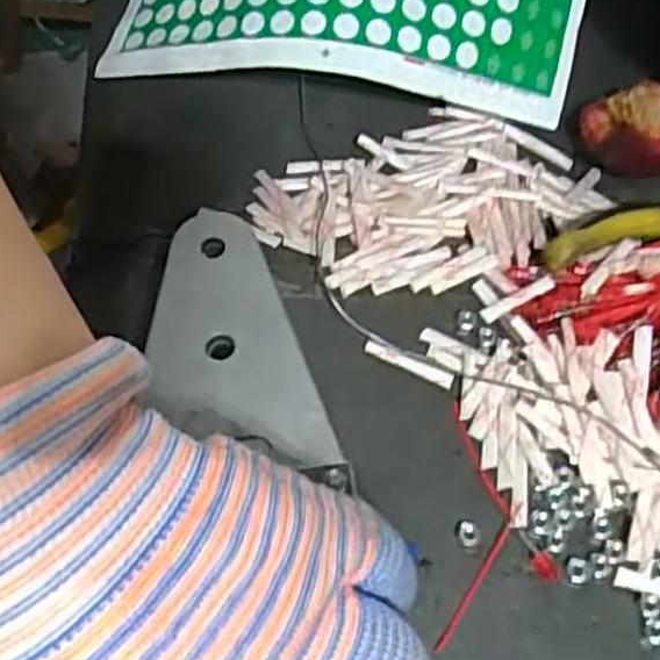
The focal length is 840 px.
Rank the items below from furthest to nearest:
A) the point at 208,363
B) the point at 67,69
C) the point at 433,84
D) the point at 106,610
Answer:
the point at 67,69 → the point at 433,84 → the point at 208,363 → the point at 106,610

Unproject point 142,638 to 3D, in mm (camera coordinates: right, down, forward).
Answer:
(-37, 61, 171)

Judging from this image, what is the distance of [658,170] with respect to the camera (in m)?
0.35

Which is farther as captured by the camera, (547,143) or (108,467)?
(547,143)

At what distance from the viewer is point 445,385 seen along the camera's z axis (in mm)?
305

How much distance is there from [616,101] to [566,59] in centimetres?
3.4

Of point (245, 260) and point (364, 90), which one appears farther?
point (364, 90)

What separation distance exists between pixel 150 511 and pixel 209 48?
0.22 m

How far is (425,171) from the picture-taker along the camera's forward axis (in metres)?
0.35

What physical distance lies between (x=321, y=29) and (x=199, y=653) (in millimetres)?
243

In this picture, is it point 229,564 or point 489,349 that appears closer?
point 229,564

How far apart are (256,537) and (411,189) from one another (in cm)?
19.0

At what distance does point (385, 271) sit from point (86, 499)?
6.91 inches

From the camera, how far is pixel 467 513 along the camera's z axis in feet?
0.93

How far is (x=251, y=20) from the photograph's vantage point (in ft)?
1.10

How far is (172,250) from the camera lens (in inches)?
11.01

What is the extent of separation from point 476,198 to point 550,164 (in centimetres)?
4.2

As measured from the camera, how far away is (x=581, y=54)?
37.4cm

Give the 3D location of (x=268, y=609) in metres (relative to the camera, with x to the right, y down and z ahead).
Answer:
(-0.013, 0.059, 0.184)

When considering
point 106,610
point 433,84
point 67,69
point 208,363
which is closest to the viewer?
point 106,610

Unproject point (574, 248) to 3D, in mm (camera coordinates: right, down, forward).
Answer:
(91, -31, 321)

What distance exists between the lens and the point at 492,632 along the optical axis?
0.27 metres

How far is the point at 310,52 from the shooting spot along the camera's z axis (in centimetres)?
32.4
